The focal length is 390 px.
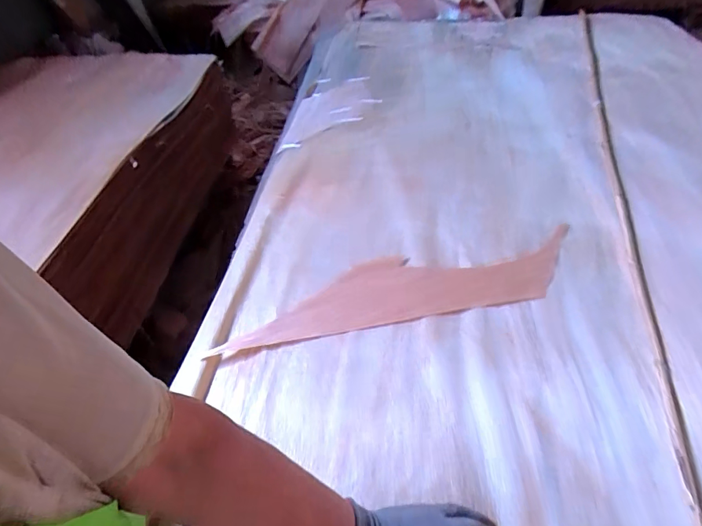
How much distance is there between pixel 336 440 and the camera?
486mm

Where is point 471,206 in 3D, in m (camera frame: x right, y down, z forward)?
(0.237, -0.111, 0.769)

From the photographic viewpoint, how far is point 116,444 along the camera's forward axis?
24.4cm

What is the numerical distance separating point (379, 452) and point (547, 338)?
28.4 cm

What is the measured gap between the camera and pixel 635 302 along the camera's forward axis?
58.5cm

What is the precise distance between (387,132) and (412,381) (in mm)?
688

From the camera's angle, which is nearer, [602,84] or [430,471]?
[430,471]

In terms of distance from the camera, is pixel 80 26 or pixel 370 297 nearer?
pixel 370 297

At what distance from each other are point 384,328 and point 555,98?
0.75 meters

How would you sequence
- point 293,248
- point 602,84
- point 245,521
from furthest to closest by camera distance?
1. point 602,84
2. point 293,248
3. point 245,521

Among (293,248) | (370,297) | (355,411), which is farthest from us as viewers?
(293,248)

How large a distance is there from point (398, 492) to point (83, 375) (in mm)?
363

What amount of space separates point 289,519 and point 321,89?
114.1 centimetres

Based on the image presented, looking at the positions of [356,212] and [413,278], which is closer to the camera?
[413,278]

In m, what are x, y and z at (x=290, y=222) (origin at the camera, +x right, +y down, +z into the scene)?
(-0.121, -0.080, 0.779)

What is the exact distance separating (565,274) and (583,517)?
1.100 feet

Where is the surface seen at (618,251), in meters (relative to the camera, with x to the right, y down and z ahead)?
(0.447, -0.019, 0.650)

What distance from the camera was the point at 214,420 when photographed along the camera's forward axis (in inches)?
12.46

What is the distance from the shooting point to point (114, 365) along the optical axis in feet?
0.82

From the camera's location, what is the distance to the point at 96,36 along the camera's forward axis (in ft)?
7.20

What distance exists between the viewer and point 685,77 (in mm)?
1048

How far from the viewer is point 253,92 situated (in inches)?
102.31

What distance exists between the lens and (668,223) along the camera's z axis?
0.67m
